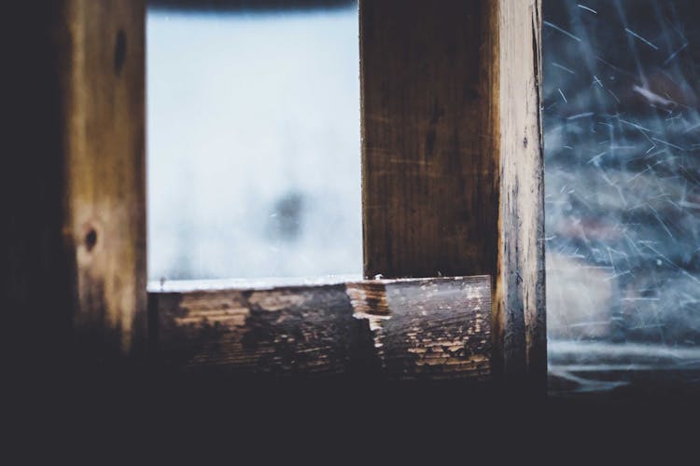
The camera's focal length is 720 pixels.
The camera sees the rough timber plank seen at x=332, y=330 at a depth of 0.83 m.
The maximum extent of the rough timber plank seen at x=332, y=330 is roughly 0.38 m.
